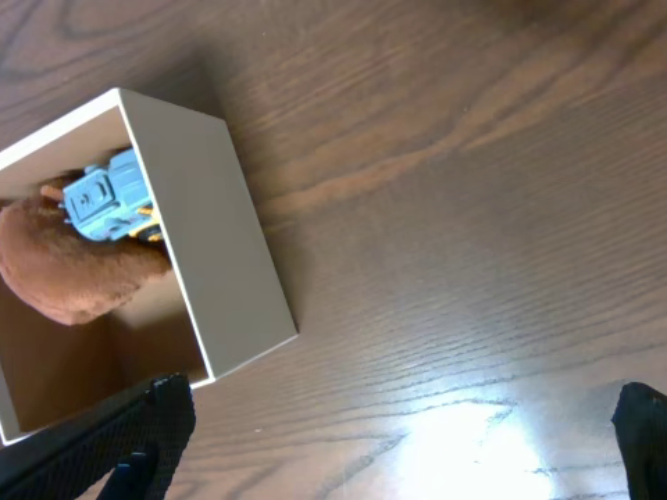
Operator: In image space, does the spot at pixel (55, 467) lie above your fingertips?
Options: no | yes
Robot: no
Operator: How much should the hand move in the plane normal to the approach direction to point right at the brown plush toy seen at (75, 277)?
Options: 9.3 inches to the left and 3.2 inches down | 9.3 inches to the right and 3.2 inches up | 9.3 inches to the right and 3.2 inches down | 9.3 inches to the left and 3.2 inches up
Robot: 9.3 inches to the left and 3.2 inches down
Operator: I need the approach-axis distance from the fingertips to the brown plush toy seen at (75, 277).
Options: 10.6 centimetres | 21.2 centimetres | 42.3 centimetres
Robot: 21.2 centimetres
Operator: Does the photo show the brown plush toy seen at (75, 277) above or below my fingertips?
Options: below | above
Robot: above
